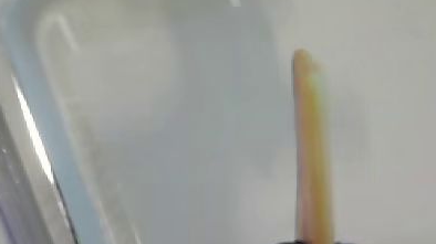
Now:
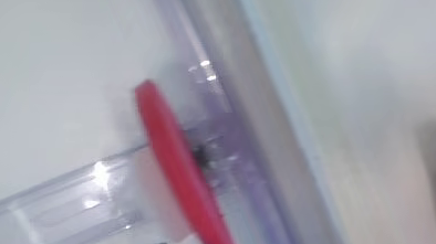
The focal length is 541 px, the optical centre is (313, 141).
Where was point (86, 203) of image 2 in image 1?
out of view
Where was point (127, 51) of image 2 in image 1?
out of view
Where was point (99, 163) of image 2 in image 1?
out of view
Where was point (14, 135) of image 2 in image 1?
out of view
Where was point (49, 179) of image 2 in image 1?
out of view
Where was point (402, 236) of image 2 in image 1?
out of view
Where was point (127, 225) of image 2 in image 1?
out of view
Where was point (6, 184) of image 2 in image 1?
out of view
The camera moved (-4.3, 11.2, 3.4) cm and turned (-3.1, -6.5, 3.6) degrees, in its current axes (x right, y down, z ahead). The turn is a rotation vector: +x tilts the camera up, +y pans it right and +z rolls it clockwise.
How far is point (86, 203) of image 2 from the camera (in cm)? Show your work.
Same point in image 1: out of view, so can't triangulate
Depth by eye ≈ 25.6 cm
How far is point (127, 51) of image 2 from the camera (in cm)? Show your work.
Same point in image 1: out of view, so can't triangulate
Depth by eye ≈ 24.8 cm
